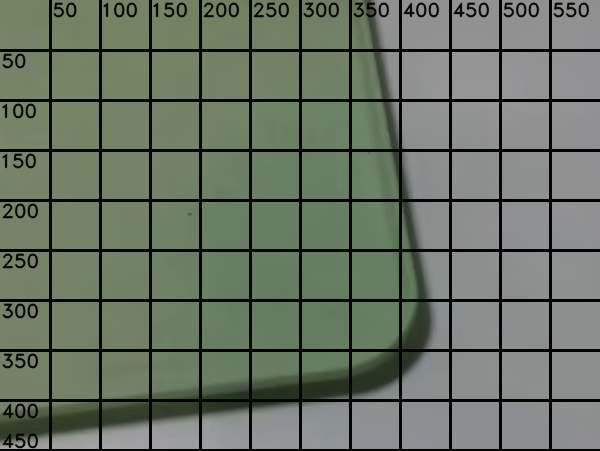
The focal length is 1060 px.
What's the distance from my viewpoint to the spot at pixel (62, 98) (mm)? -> 474 millimeters
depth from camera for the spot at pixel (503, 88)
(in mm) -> 465 millimeters
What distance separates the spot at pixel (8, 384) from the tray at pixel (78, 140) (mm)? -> 114 millimeters
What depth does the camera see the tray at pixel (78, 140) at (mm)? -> 460 millimeters
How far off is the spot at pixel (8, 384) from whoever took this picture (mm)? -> 395 millimeters
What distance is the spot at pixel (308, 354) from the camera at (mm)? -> 392 millimeters
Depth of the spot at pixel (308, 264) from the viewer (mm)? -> 415 millimeters
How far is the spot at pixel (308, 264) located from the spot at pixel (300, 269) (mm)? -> 4 millimeters
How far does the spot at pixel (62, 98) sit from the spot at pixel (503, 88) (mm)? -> 190 millimeters
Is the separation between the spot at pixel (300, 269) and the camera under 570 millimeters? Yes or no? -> yes
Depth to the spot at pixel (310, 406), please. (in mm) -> 384 millimeters
